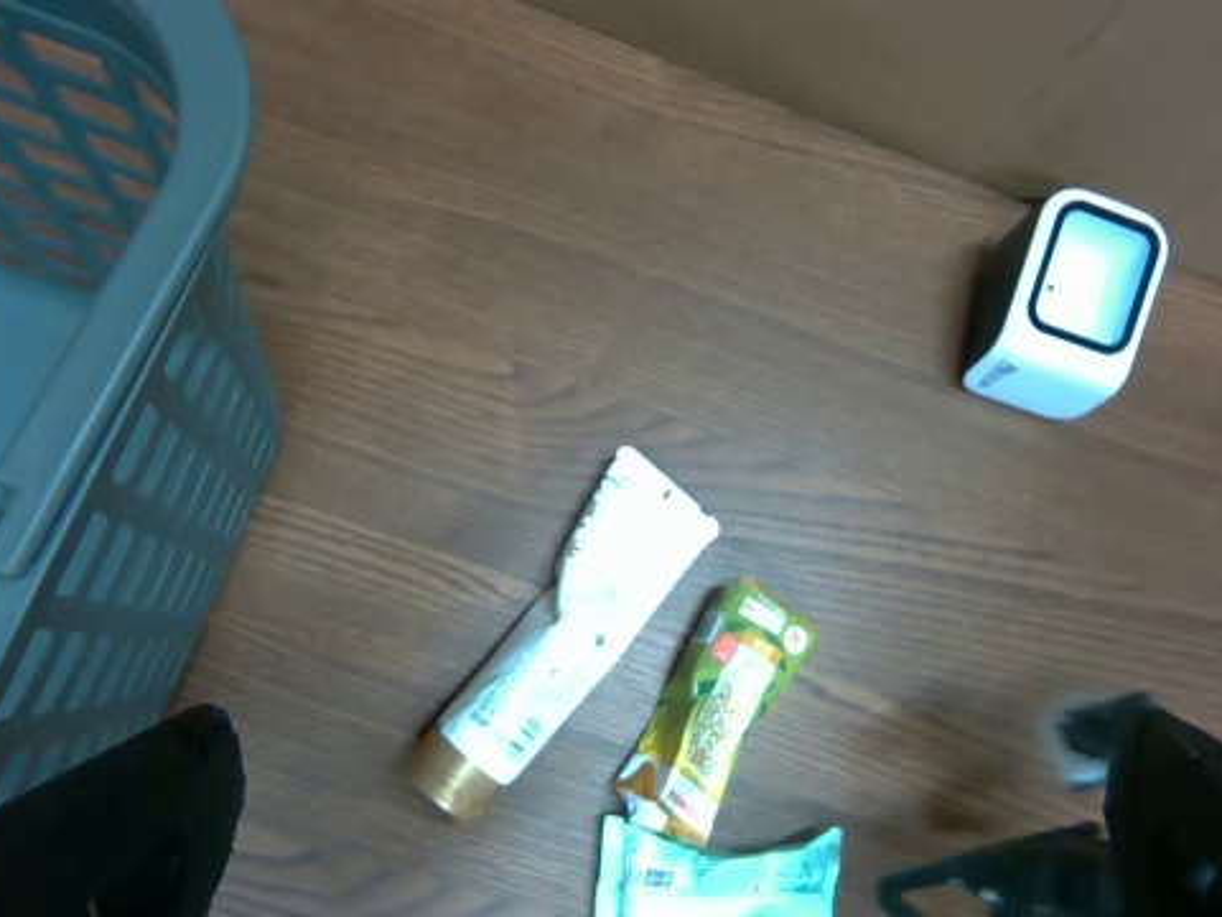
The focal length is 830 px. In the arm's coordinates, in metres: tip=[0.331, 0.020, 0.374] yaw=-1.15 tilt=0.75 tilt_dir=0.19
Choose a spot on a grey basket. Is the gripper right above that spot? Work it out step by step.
Grey basket: at (59, 398)
Going straight down, the gripper lands at: (510, 705)
Error right in the picture: about -0.119 m
Error up in the picture: about 0.071 m
Picture right, in the arm's axes = (cos(yaw), sin(yaw)) = (cos(-1.15), sin(-1.15)) = (0.408, -0.913)
Picture up, in the arm's axes = (-sin(yaw), cos(yaw)) = (0.913, 0.408)
Move = error right * picture right + error up * picture up = -0.119 * (0.408, -0.913) + 0.071 * (0.913, 0.408) = (0.016, 0.138) m
Target = tip + move = (0.331, 0.020) + (0.016, 0.138) = (0.347, 0.158) m
Distance to move = sqrt(0.016^2 + 0.138^2) = 0.139 m
Lined up (within 0.02 m)? 0.139 >= 0.02, so no
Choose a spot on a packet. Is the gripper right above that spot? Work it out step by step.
Packet: at (749, 645)
Going straight down, the gripper lands at: (510, 705)
Error right in the picture: about 0.124 m
Error up in the picture: about 0.031 m
Picture right, in the arm's axes = (cos(yaw), sin(yaw)) = (cos(-1.15), sin(-1.15)) = (0.408, -0.913)
Picture up, in the arm's axes = (-sin(yaw), cos(yaw)) = (0.913, 0.408)
Move = error right * picture right + error up * picture up = 0.124 * (0.408, -0.913) + 0.031 * (0.913, 0.408) = (0.079, -0.101) m
Target = tip + move = (0.331, 0.020) + (0.079, -0.101) = (0.410, -0.081) m
Distance to move = sqrt(0.079^2 + (-0.101)^2) = 0.128 m
Lined up (within 0.02 m)? 0.128 >= 0.02, so no
